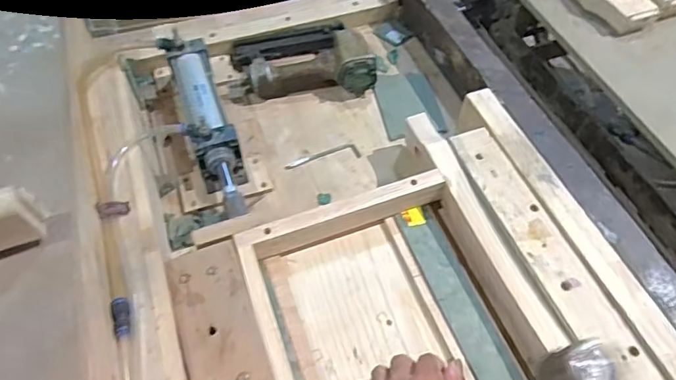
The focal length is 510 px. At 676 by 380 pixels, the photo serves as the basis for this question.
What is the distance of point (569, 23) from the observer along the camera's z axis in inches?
29.85

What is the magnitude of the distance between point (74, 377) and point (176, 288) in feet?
0.460

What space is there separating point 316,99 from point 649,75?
1.562 ft

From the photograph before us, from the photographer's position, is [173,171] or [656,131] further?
[173,171]

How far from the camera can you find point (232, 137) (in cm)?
67.4

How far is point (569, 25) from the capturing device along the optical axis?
0.753m

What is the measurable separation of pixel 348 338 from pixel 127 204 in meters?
0.299

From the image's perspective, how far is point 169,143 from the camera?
760mm

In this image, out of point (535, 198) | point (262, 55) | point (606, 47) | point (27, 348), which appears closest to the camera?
point (27, 348)

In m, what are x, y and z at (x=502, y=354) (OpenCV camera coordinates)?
(0.182, 0.181, 0.562)

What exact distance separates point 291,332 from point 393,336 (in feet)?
0.385

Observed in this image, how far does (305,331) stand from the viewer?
22.78 inches

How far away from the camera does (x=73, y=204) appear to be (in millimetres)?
525

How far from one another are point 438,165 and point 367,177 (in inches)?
4.53

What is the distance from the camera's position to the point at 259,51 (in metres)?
0.836

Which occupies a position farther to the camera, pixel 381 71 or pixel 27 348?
pixel 381 71

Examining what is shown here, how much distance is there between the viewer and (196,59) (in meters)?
0.754

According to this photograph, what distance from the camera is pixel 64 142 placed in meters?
0.561

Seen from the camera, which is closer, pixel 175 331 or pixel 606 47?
pixel 175 331

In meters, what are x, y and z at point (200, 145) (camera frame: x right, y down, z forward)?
(-0.178, -0.058, 0.658)

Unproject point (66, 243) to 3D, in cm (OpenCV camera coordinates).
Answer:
(-26.0, 5.1, 48.6)

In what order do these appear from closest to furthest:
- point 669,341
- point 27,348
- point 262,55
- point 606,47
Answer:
1. point 27,348
2. point 669,341
3. point 606,47
4. point 262,55

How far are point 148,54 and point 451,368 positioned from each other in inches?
24.95
